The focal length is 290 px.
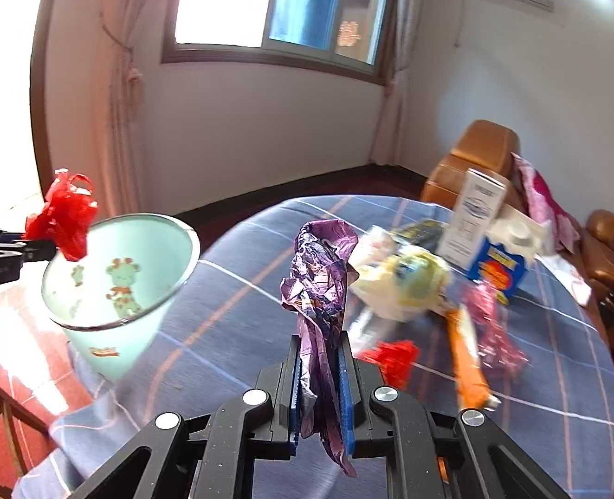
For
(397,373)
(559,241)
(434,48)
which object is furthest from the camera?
(434,48)

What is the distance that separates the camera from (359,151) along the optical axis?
2.34m

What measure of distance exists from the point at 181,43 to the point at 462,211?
1285 mm

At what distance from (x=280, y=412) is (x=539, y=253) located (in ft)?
4.49

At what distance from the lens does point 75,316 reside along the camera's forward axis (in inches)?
12.11

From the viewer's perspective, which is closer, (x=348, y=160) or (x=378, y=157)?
(x=348, y=160)

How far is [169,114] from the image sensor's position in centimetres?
106.3

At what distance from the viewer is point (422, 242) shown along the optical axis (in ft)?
1.26

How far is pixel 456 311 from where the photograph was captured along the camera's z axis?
0.25m

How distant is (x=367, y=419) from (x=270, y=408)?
2.8 cm

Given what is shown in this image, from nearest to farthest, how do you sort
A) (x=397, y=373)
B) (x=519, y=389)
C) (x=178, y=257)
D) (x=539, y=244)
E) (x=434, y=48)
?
1. (x=397, y=373)
2. (x=519, y=389)
3. (x=539, y=244)
4. (x=178, y=257)
5. (x=434, y=48)

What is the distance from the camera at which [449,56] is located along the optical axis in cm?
189.0

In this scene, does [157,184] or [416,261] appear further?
[157,184]

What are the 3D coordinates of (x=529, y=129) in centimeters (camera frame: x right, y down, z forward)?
(182.0, -104.1, 169.0)

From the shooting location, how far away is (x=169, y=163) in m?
1.18

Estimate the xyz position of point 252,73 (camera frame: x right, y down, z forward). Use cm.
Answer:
(-28.3, -90.6, 125.4)

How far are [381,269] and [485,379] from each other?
0.15m

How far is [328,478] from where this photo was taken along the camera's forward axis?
13.3 cm

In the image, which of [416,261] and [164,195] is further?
[164,195]

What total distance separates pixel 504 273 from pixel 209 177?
1.40m

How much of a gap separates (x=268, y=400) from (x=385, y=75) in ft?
8.64

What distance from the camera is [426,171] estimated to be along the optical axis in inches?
97.74

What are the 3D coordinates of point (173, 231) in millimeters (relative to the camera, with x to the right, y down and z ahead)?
(-188, -28, 374)
